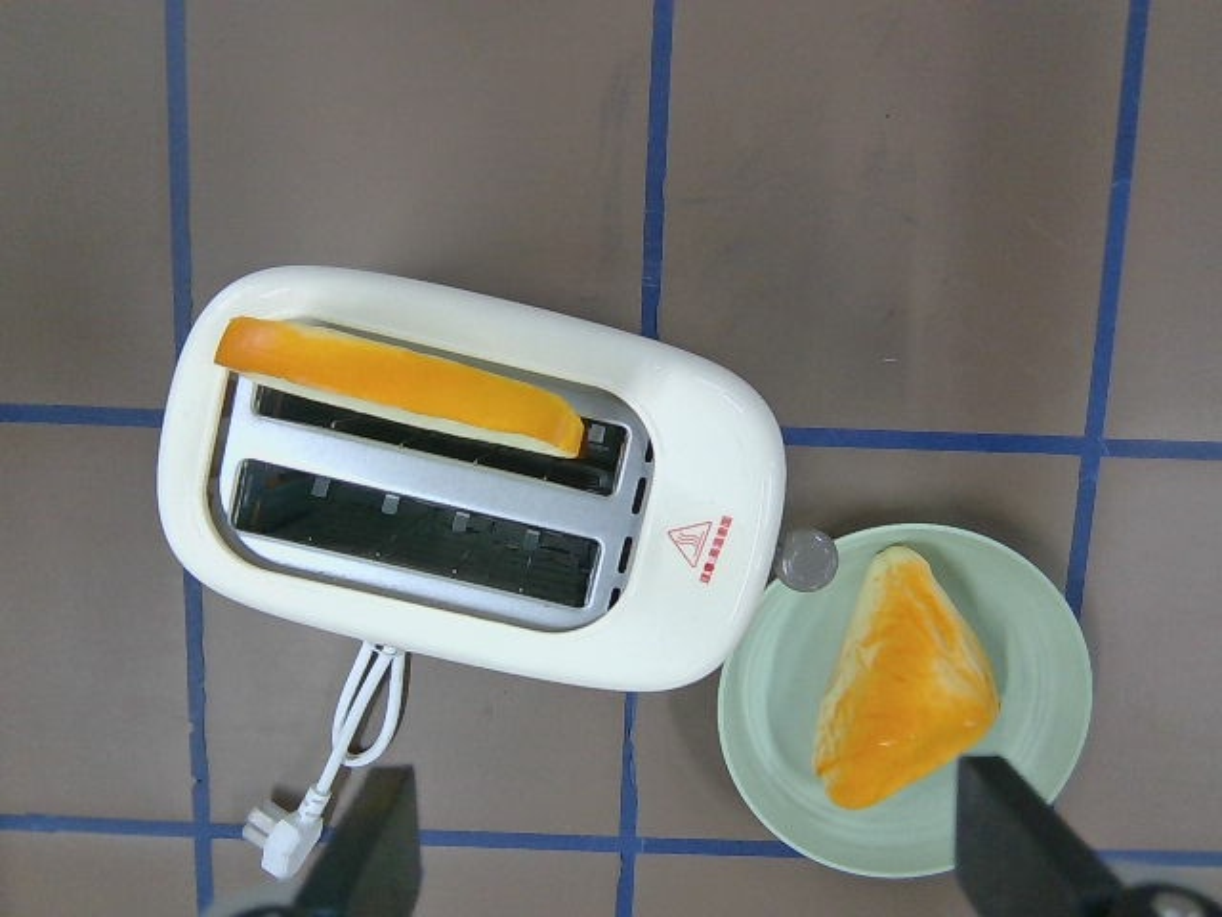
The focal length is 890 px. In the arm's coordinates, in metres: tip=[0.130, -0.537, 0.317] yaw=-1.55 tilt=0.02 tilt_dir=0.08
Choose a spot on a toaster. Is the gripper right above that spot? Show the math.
Toaster: pixel (604, 568)
Going straight down, the gripper lands at: (650, 580)
Error right in the picture ≈ -0.016 m
Error up in the picture ≈ 0.004 m
Picture right, in the arm's axes = (cos(yaw), sin(yaw)) = (cos(-1.55), sin(-1.55)) = (0.021, -1.000)
Picture up, in the arm's axes = (-sin(yaw), cos(yaw)) = (1.000, 0.021)
Move = error right × picture right + error up × picture up = -0.016 × (0.021, -1.000) + 0.004 × (1.000, 0.021) = (0.004, 0.016) m
Goal = tip + move = (0.130, -0.537) + (0.004, 0.016) = (0.134, -0.521) m
Length of the move = √(0.004² + 0.016²) = 0.016 m
Lined up (within 0.02 m)? 0.016 < 0.02, so yes
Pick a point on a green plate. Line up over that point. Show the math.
Green plate: pixel (774, 679)
Going straight down, the gripper lands at: (650, 580)
Error right in the picture ≈ 0.072 m
Error up in the picture ≈ -0.096 m
Picture right, in the arm's axes = (cos(yaw), sin(yaw)) = (cos(-1.55), sin(-1.55)) = (0.021, -1.000)
Picture up, in the arm's axes = (-sin(yaw), cos(yaw)) = (1.000, 0.021)
Move = error right × picture right + error up × picture up = 0.072 × (0.021, -1.000) + (-0.096) × (1.000, 0.021) = (-0.094, -0.074) m
Goal = tip + move = (0.130, -0.537) + (-0.094, -0.074) = (0.036, -0.611) m
Length of the move = √((-0.094)² + (-0.074)²) = 0.120 m
Lined up to begin with (within 0.02 m)? 0.120 ≥ 0.02, so no
